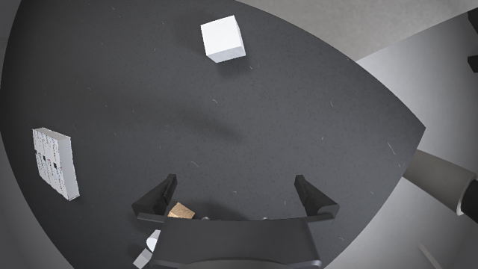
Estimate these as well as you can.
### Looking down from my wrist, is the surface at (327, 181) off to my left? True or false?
False.

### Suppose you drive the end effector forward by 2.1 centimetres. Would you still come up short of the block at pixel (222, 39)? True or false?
True.

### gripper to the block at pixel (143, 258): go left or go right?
left

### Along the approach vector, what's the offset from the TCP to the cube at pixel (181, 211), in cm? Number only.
4

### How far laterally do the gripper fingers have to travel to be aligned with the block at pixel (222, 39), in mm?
left by 11

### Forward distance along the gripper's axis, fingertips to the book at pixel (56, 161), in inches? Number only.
3

